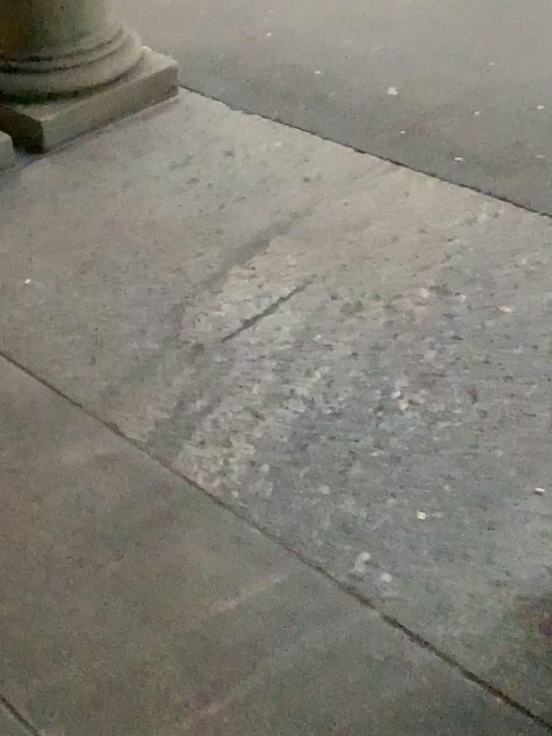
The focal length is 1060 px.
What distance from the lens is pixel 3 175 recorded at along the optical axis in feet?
9.88

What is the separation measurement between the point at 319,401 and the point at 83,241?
2.87ft

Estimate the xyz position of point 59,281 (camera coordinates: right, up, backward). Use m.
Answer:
(-0.53, 0.21, -2.57)

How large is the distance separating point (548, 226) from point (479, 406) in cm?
77

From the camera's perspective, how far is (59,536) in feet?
6.28

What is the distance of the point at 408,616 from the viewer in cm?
177

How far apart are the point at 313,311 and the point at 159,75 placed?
1.30m

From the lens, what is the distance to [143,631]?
1752 millimetres

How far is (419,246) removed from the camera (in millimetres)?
2678

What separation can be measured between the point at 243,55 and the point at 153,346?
1712 mm

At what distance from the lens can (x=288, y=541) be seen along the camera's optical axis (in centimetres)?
190

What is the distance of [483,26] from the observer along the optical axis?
3846mm

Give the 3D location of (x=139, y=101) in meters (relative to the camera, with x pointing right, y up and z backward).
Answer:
(-0.44, 0.85, -3.33)

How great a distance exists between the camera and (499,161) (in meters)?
3.03

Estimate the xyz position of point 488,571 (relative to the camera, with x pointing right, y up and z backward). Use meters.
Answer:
(0.35, -0.34, -1.84)

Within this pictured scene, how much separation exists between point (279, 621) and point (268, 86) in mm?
2179

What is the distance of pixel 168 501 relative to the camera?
6.50 feet
